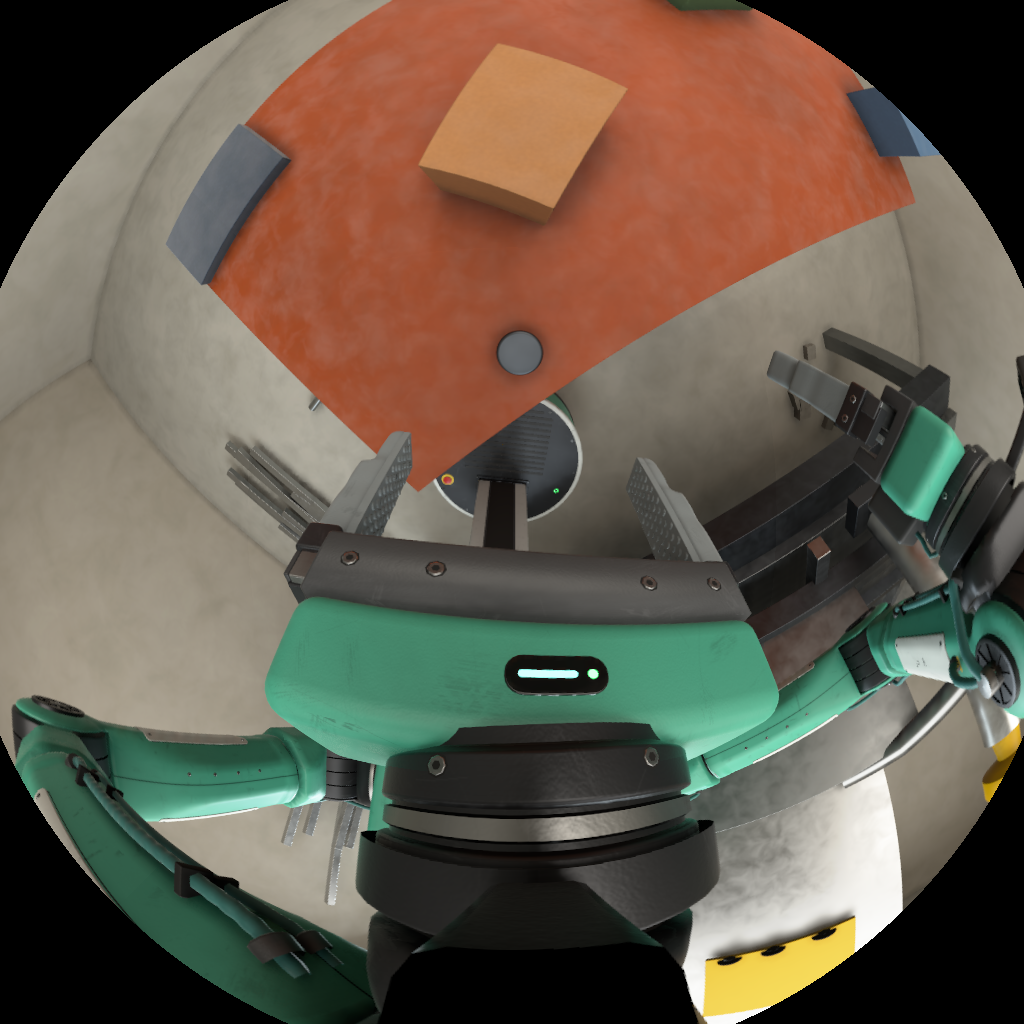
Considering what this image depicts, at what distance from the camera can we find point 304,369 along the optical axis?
1.259 feet

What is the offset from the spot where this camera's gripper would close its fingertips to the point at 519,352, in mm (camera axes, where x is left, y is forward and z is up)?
(-3, 201, 161)

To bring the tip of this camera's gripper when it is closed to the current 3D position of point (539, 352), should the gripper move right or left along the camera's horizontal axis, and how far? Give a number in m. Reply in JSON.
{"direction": "right", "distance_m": 0.026}

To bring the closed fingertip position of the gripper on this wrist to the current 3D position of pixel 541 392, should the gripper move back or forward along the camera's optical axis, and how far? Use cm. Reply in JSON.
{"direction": "forward", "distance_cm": 25.4}

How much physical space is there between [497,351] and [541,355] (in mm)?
52

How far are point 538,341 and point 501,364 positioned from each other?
52mm

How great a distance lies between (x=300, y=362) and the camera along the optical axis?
37.7 cm

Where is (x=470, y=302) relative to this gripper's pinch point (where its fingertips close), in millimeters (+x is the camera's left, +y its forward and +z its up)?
(55, 181, 222)

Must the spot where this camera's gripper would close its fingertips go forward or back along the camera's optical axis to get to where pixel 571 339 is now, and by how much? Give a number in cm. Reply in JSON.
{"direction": "forward", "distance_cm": 20.8}

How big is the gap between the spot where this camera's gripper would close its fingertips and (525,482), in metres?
1.10

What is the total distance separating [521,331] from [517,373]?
0.171ft

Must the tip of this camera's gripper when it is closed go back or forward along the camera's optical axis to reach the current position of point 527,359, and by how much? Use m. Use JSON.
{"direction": "forward", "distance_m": 0.206}

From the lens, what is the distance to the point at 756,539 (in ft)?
2.76

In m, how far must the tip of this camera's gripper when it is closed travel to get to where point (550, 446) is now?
1.04

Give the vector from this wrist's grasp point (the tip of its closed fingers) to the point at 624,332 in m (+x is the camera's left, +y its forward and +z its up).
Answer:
(-0.133, 0.198, 0.197)

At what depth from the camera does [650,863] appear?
22 mm

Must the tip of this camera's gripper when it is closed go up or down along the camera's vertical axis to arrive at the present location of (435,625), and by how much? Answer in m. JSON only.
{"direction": "down", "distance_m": 0.047}

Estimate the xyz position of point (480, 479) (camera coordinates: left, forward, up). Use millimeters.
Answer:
(117, 1241, 120)

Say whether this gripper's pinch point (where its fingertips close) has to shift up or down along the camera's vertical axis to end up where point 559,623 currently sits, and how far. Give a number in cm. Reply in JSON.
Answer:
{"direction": "down", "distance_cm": 4.9}

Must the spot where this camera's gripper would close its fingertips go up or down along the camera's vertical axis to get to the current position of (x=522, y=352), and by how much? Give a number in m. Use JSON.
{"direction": "up", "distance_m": 0.161}
